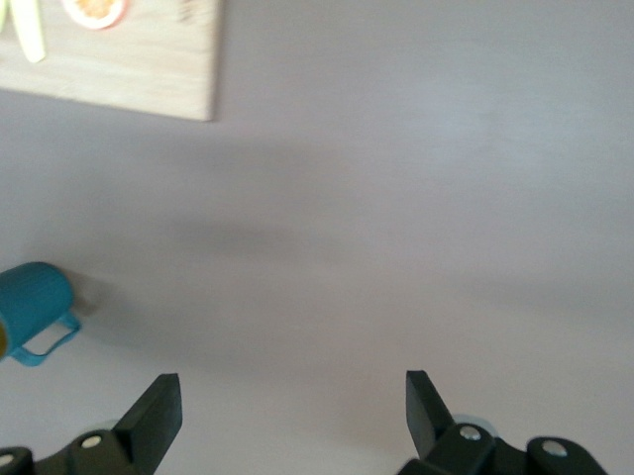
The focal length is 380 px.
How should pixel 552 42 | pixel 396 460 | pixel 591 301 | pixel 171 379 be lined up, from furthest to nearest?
pixel 396 460
pixel 591 301
pixel 552 42
pixel 171 379

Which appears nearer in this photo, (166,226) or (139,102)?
(139,102)

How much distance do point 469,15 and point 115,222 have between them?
420 mm

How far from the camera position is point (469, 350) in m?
0.439

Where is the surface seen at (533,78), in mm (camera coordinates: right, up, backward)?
(203, 152, -360)

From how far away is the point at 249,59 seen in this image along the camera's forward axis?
1.229 ft

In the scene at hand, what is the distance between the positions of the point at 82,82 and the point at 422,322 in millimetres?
438

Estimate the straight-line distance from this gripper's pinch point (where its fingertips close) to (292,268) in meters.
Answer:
0.267

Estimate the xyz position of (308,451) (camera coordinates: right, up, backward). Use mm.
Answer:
(-14, -276, -493)

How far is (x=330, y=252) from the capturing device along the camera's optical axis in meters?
0.420

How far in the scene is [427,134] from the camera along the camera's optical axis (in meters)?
0.381

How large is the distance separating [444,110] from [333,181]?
12.9 centimetres

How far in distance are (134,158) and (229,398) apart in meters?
0.307

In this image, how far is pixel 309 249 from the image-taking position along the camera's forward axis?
421 mm

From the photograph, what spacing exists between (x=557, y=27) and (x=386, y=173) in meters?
0.201

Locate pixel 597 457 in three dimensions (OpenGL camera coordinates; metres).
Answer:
(0.339, -0.266, -0.463)

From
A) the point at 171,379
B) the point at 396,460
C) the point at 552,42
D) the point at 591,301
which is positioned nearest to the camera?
the point at 171,379

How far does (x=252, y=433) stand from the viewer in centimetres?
49.2

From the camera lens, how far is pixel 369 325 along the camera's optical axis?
0.440 metres

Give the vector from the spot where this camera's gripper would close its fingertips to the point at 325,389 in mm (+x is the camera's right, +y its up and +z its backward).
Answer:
(18, -124, -303)

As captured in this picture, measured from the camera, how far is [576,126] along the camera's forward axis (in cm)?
36.8

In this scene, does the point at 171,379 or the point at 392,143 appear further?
the point at 392,143

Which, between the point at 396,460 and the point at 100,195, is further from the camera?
the point at 396,460

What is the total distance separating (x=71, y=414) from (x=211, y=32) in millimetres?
506

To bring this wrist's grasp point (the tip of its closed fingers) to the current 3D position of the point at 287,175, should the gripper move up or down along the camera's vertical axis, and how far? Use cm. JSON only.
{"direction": "up", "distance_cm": 12.6}

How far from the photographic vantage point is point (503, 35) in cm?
35.3

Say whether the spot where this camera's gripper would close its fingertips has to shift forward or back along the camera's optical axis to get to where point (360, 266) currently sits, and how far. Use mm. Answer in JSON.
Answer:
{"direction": "forward", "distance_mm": 258}
